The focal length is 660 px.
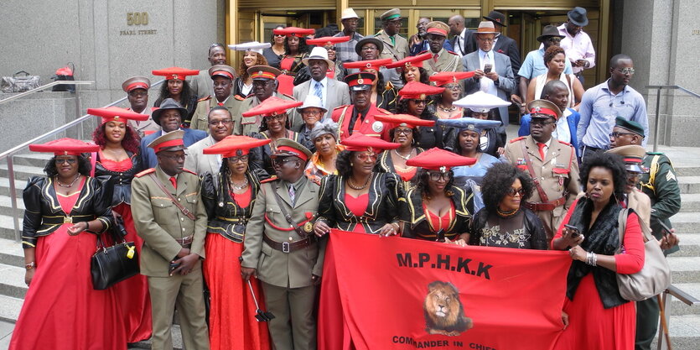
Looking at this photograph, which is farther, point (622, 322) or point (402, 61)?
point (402, 61)

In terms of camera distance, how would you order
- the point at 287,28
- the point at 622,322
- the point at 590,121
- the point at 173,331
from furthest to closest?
the point at 287,28, the point at 590,121, the point at 173,331, the point at 622,322

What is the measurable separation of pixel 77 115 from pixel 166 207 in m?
8.49

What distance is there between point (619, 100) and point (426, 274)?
4.11 meters

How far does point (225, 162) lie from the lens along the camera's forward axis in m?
6.45

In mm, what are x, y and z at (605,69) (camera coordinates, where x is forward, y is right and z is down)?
(15648, 6075, -2510)

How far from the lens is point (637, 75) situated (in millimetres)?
13734

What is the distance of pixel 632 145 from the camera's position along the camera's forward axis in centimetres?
548

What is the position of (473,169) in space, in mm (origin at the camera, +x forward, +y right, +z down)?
(6926, 1296, -62)

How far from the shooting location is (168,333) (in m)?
6.27

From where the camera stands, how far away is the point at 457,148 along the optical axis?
7.19 metres

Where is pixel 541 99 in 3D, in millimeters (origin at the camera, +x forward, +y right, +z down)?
(7719, 2250, -884)

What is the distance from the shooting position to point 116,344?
6.74 m

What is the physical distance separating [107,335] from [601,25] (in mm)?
13405

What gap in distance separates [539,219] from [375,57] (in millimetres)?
4778

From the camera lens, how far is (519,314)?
5.51 metres

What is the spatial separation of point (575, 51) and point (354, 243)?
634 cm

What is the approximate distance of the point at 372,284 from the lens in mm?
6047

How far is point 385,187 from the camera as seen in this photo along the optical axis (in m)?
6.11

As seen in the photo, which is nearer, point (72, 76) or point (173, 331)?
point (173, 331)

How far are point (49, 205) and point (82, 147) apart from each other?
2.12ft

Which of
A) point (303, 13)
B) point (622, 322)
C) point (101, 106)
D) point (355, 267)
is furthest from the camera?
point (303, 13)

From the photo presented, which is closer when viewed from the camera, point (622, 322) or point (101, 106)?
point (622, 322)
